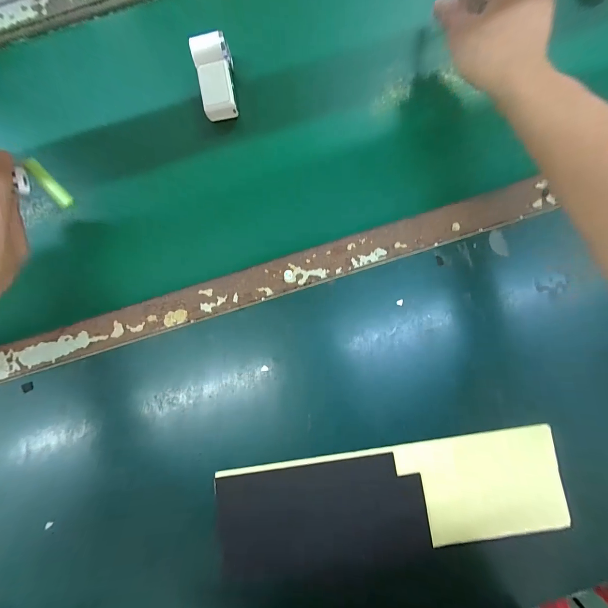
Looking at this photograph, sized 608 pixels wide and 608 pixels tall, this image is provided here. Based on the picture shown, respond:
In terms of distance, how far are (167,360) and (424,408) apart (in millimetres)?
503

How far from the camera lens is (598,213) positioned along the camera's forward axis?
22.5cm

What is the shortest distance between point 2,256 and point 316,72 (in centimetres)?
41.4

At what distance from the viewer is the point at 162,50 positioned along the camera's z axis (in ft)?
1.36

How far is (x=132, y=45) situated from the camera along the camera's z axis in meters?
0.41

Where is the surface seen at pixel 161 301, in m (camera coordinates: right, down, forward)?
(-0.171, -0.003, 0.359)

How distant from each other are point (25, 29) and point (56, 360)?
44.6 cm

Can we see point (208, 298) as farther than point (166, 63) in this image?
No

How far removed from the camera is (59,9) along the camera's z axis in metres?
0.40

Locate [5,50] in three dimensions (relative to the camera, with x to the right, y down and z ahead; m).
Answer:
(-0.405, -0.343, 0.403)

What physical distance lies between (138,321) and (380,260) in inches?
11.73

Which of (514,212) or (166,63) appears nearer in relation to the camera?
(514,212)

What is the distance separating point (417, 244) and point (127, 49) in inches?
18.76

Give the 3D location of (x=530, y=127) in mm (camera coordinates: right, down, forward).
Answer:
(192, -150, 252)

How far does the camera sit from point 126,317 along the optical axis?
1.178ft

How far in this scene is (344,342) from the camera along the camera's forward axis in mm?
633

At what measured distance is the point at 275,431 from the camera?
2.063 feet

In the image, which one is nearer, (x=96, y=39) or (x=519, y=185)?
(x=519, y=185)

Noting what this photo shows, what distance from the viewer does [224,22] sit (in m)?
0.41

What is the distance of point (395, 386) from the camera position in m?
0.60

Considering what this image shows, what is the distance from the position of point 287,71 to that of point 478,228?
1.041 ft
